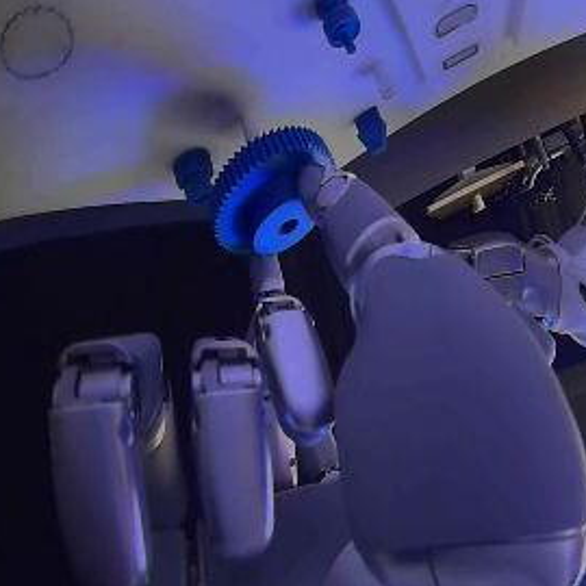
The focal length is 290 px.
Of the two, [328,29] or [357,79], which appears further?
[357,79]

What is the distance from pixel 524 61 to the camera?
0.539ft

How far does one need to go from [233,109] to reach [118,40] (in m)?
0.07

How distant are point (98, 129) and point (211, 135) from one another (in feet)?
0.20

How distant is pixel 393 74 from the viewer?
0.15 meters

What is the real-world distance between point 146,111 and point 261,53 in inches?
2.07

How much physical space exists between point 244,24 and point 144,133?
60 millimetres

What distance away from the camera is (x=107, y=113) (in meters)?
0.10

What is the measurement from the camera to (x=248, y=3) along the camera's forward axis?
0.281 ft

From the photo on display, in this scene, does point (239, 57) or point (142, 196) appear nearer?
point (239, 57)

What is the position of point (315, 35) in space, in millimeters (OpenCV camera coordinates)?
(7, -91, 111)

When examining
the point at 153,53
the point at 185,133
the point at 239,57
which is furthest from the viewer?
the point at 185,133

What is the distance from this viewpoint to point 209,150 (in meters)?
0.16

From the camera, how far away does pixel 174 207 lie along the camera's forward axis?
0.20 meters

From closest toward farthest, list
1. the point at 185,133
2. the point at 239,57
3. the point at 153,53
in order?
the point at 153,53 → the point at 239,57 → the point at 185,133

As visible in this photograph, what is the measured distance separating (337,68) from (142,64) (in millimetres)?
95

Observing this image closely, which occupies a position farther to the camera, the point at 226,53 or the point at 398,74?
the point at 398,74

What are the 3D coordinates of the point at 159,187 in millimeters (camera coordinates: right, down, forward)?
(-82, -51, 168)

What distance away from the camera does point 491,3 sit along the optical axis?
9.5 cm

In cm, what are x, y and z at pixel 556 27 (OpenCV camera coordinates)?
(16.7, -15.0, 11.2)

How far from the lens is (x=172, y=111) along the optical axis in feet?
0.39

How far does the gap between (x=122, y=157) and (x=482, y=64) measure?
22.8 cm

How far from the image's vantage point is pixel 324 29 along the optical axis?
0.10 meters
